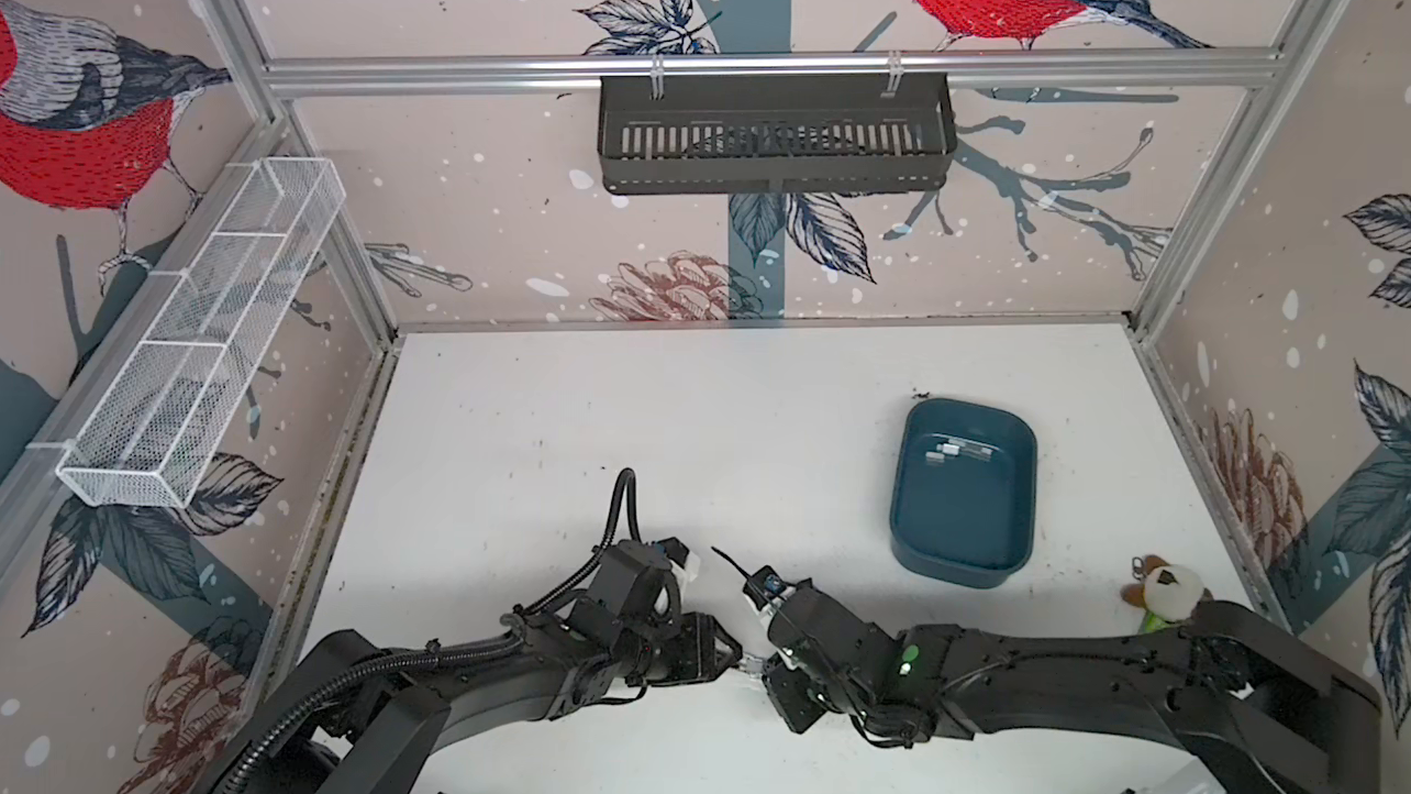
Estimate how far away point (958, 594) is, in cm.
95.0
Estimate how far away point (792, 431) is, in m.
1.083
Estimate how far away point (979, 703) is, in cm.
57.3
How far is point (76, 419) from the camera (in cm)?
66.3
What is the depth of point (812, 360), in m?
1.198
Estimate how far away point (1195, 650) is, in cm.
48.6
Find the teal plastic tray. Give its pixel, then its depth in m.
(964, 480), 1.048 m
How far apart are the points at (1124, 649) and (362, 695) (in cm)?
48.4
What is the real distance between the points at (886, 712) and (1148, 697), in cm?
21.0
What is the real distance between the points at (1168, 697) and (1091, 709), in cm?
5.3
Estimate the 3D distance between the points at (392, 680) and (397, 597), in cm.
51.2
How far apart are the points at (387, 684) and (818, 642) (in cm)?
32.6
